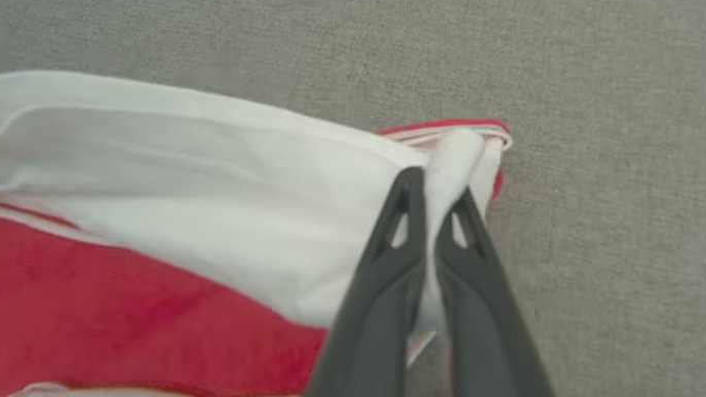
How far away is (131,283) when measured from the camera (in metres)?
0.192

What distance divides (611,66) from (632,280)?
93mm

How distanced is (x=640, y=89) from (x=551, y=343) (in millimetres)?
112

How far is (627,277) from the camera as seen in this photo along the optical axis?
0.168 meters

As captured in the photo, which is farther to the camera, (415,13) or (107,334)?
(415,13)

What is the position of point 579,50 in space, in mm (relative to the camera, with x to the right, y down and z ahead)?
(98, -65, 203)

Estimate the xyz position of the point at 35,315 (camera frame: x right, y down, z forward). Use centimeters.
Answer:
(-10.9, 4.0, 19.4)

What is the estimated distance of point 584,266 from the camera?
172 millimetres

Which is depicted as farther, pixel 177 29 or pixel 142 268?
pixel 177 29

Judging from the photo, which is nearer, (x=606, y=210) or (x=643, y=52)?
(x=606, y=210)

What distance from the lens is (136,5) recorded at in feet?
0.808

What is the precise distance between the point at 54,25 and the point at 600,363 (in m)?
0.274

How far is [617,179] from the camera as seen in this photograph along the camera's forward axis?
181 mm

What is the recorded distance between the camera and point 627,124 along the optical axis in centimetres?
18.7

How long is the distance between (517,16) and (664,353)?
150 millimetres

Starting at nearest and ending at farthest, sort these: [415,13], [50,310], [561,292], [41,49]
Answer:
1. [561,292]
2. [50,310]
3. [415,13]
4. [41,49]

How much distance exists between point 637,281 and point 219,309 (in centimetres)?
14.6

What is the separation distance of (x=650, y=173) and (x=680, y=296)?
4.7 cm

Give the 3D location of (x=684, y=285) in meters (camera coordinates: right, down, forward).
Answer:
(0.117, 0.032, 0.165)

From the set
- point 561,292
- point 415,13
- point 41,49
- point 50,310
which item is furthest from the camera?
point 41,49

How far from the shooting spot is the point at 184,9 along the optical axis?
9.47 inches

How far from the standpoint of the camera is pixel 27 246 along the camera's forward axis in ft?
0.666

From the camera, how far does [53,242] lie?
0.663 ft
